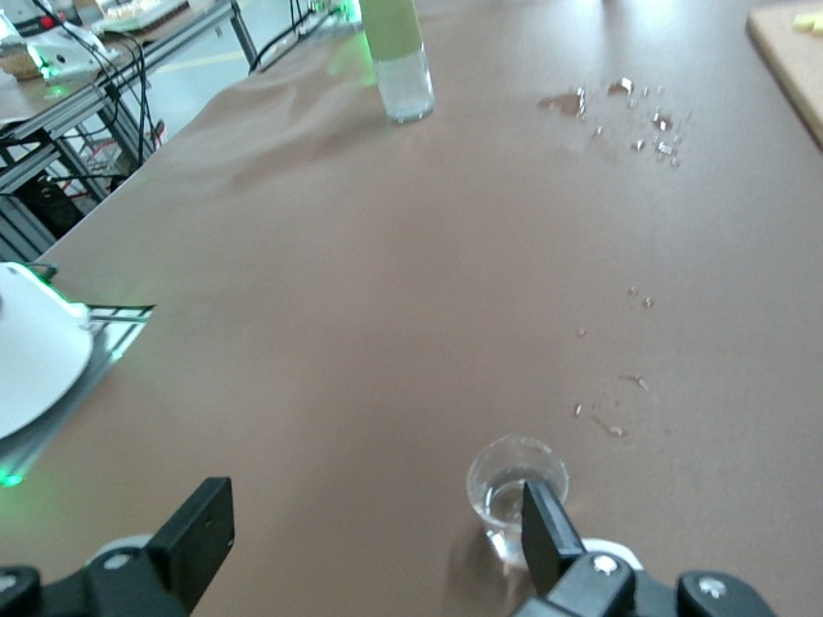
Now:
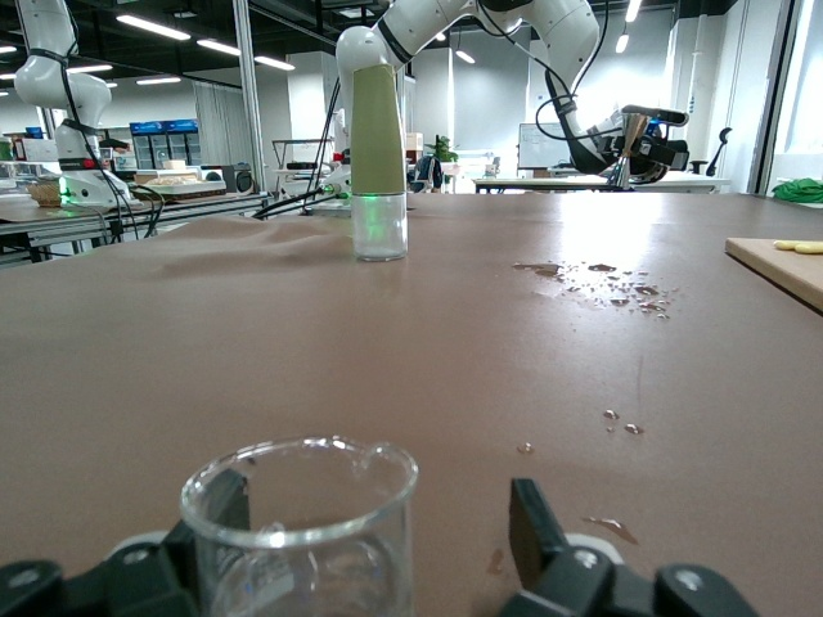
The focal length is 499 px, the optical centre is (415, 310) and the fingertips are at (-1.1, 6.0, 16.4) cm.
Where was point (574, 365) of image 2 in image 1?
[602, 240]
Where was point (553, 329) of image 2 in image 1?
[583, 197]
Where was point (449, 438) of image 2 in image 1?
[529, 332]
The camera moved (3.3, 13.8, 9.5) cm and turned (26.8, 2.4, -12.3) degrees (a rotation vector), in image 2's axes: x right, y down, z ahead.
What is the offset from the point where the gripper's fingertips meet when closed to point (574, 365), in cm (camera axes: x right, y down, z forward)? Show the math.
Match in image 1: (602, 240)
Lens distortion: small
With the camera's turn undone = (602, 240) rotated by (-26.8, -2.4, 12.3) degrees = (574, 520)
Shift in y = 520 - 365 = 155 px
Pixels from centre = 520 - 310 = 210 px
Depth = (focal length * move down - pixels from centre * move ahead) / shift = (499 * 13.8 - 210 * 9.5) / 155 = (6886.2 - 1995) / 155 = 4891.2 / 155 = 31.6 cm
Right of the camera = (x - centre x) * depth / focal length = (574 - 415) * 31.6 / 499 = 10.1 cm
Down from the camera = (y - centre y) * depth / focal length = (365 - 310) * 31.6 / 499 = 3.5 cm
Offset = (right, down, depth) - fingertips = (10.1, 3.5, 31.6) - (-1.1, 6.0, 16.4) = (11.2, -2.5, 15.2) cm
Is that point where the fingertips would close? no
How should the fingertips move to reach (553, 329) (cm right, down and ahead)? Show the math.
Match in image 1: (583, 197)
Lens distortion: small
With the camera's turn undone = (583, 197) rotated by (-26.8, -2.4, 12.3) degrees = (558, 470)
Shift in y = 470 - 329 = 141 px
Pixels from centre = 470 - 310 = 160 px
Depth = (focal length * move down - pixels from centre * move ahead) / shift = (499 * 13.8 - 160 * 9.5) / 141 = (6886.2 - 1520) / 141 = 5366.2 / 141 = 38.1 cm
Right of the camera = (x - centre x) * depth / focal length = (553 - 415) * 38.1 / 499 = 10.5 cm
Down from the camera = (y - centre y) * depth / focal length = (329 - 310) * 38.1 / 499 = 1.5 cm
Offset = (right, down, depth) - fingertips = (10.5, 1.5, 38.1) - (-1.1, 6.0, 16.4) = (11.6, -4.5, 21.7) cm
Is that point where the fingertips would close? no
